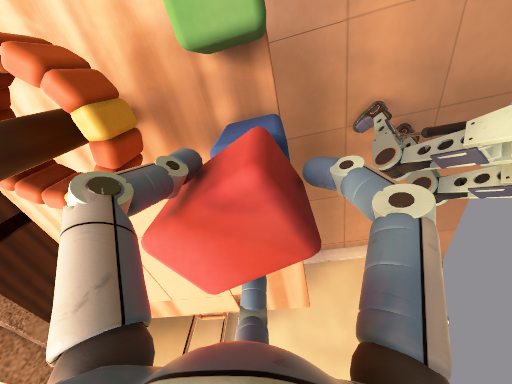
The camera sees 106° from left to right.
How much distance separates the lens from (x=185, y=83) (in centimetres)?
18.8

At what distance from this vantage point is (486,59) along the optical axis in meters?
0.801

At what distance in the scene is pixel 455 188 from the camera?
0.624 m

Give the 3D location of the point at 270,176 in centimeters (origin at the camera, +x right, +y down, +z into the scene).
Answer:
(0.6, -0.6, 7.7)

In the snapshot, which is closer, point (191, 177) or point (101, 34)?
point (191, 177)

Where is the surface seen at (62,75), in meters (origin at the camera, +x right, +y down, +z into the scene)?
(-0.109, -0.065, 0.109)

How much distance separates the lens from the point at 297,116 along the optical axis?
0.956 m

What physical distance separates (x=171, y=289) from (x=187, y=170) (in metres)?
0.366

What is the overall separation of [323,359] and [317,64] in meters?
1.392

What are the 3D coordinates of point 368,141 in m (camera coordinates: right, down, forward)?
(0.585, -0.262, 1.007)

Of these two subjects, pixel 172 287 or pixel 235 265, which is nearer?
pixel 235 265

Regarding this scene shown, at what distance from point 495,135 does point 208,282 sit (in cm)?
65.4

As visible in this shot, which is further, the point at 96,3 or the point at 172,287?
the point at 172,287

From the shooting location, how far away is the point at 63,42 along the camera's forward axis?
0.175m

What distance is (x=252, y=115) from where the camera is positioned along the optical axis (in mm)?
202

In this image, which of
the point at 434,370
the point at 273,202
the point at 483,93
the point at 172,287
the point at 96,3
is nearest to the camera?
the point at 434,370

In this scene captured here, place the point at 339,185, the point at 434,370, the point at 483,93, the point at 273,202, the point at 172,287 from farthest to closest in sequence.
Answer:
the point at 483,93
the point at 172,287
the point at 339,185
the point at 273,202
the point at 434,370

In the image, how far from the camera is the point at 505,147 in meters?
0.461

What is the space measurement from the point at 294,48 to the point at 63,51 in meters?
0.902

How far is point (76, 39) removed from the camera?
17.3cm

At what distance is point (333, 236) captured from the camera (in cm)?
138.7

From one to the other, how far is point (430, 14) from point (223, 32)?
108.3cm

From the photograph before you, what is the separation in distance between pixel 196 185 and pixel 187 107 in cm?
13.5
